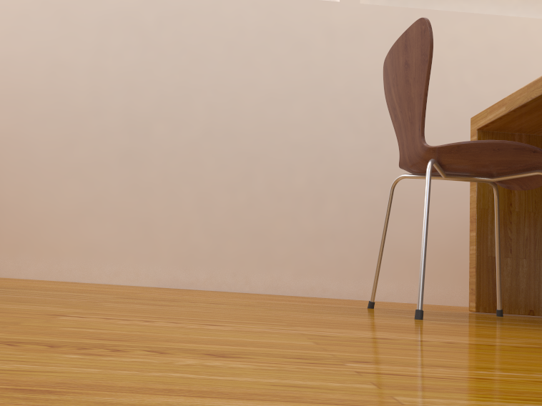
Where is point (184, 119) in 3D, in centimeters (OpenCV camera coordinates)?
(-34, -33, 249)

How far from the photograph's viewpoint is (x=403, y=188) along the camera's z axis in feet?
8.34

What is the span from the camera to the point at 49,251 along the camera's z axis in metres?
2.39

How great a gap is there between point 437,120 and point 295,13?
28.5 inches

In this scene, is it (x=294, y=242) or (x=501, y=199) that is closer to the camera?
(x=501, y=199)

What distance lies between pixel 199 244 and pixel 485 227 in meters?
1.05

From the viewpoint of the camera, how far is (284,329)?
864 mm

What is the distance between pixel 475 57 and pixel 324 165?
0.78 metres

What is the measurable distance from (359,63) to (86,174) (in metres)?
1.18

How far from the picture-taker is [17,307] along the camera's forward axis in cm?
94

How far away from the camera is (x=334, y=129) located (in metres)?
2.54

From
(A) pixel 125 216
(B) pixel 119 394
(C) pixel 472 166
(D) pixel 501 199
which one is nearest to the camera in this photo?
(B) pixel 119 394

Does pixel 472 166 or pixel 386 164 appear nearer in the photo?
pixel 472 166

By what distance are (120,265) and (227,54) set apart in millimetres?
935

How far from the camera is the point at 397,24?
103 inches

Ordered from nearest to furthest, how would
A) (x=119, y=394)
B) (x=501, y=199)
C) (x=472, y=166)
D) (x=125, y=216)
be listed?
1. (x=119, y=394)
2. (x=472, y=166)
3. (x=501, y=199)
4. (x=125, y=216)

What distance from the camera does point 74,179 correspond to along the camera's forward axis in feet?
7.96

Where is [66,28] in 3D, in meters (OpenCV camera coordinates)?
(-0.82, -0.70, 2.49)

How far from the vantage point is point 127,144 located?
2.46 m

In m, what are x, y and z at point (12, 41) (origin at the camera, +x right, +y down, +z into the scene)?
(-1.03, -0.64, 2.46)

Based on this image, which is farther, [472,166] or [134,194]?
[134,194]

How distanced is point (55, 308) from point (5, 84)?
5.73 feet

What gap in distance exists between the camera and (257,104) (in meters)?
2.52
